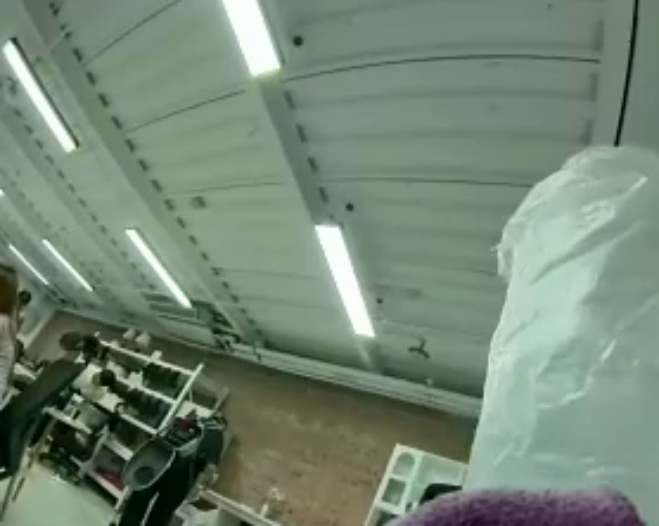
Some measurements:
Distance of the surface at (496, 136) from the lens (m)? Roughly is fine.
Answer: 1.9
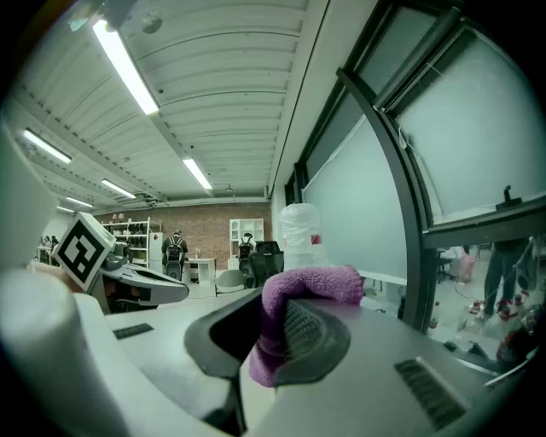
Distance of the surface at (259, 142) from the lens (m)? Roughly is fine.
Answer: 2.1
